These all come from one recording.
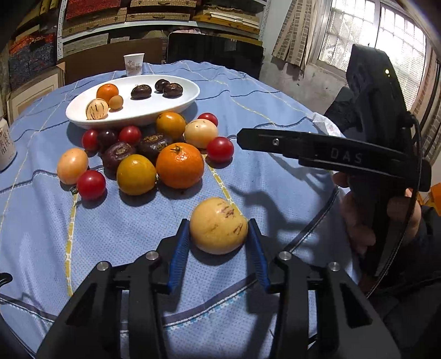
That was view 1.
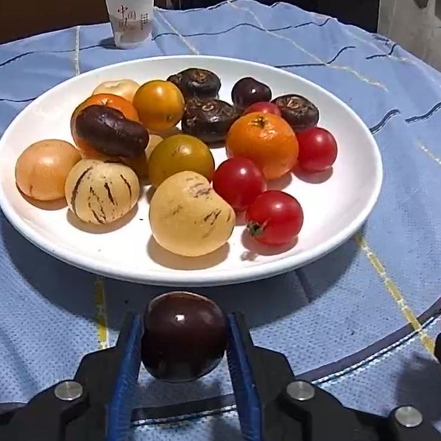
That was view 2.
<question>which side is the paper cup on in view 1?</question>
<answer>left</answer>
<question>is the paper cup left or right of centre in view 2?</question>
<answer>left</answer>
